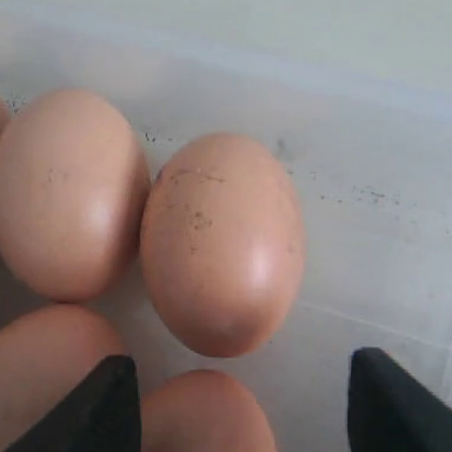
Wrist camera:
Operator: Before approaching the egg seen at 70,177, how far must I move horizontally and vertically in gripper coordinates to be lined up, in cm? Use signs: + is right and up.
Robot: -4, 4
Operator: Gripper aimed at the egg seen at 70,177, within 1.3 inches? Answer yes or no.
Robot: no
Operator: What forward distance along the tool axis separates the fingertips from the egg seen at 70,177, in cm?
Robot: 3
